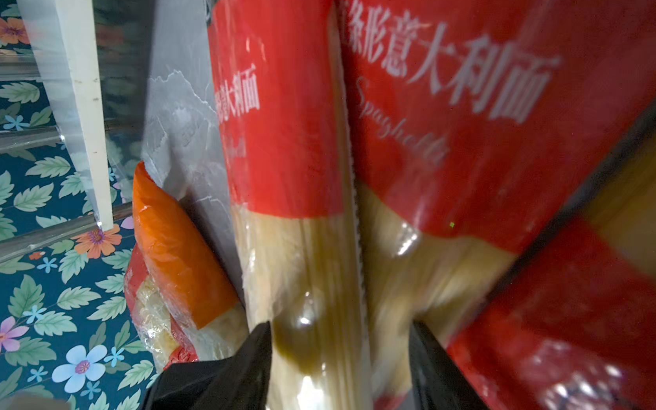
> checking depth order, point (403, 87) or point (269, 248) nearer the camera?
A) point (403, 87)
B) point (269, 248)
A)
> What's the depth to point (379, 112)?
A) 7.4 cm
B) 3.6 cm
A)
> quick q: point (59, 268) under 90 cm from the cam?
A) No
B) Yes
B)
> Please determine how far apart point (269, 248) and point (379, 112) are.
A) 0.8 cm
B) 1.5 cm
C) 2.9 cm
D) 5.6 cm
D)
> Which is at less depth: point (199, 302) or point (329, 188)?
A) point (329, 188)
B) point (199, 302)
A)
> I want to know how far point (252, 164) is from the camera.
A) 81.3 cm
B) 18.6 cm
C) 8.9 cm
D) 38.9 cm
C)
